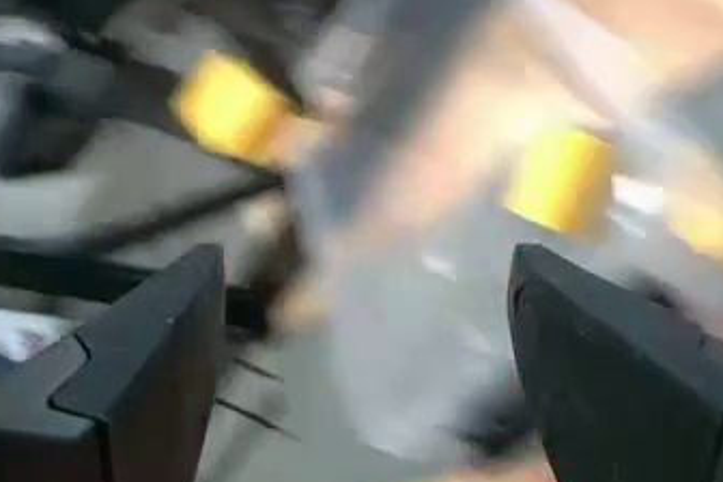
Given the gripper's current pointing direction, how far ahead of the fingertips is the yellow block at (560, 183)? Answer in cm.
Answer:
roughly 30.8 centimetres
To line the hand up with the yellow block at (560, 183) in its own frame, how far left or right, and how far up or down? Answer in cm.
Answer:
14.4 centimetres to the right, 11.4 centimetres down
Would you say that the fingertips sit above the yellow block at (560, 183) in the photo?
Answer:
no
